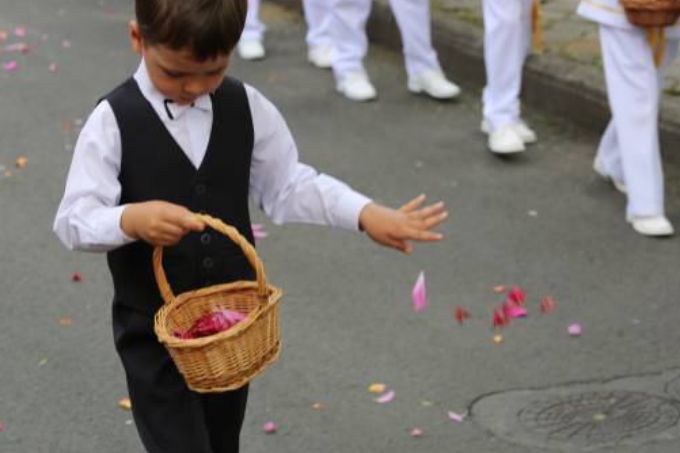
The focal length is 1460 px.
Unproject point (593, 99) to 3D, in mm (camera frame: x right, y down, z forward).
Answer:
(1352, -676, 7819)

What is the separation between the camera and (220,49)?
3.20 metres

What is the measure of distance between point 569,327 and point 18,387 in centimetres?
206

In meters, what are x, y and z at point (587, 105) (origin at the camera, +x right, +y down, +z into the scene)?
(1.33, -0.65, 7.87)

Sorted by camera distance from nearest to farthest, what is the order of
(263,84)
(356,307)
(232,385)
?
(232,385)
(356,307)
(263,84)

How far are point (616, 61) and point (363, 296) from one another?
168cm

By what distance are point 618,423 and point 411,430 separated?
0.68 m

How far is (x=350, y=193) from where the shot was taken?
139 inches

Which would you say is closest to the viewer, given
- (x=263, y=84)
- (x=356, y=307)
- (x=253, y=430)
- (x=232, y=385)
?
(x=232, y=385)

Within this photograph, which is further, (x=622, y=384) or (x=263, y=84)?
(x=263, y=84)

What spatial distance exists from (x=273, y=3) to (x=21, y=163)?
4.01 metres

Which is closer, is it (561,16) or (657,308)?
(657,308)

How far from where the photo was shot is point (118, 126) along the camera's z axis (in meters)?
3.33

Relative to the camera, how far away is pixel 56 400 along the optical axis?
5098 mm

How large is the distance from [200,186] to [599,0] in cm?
356

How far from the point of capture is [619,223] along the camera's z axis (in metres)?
6.63

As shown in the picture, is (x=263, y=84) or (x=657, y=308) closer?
(x=657, y=308)

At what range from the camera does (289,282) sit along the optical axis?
6.08 m

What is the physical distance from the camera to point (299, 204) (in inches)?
141

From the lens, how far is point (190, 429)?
3.51 metres

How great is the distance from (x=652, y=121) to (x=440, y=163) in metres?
1.25

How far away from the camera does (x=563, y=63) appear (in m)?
8.24

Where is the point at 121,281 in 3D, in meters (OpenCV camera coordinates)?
(-0.53, 0.13, 3.52)
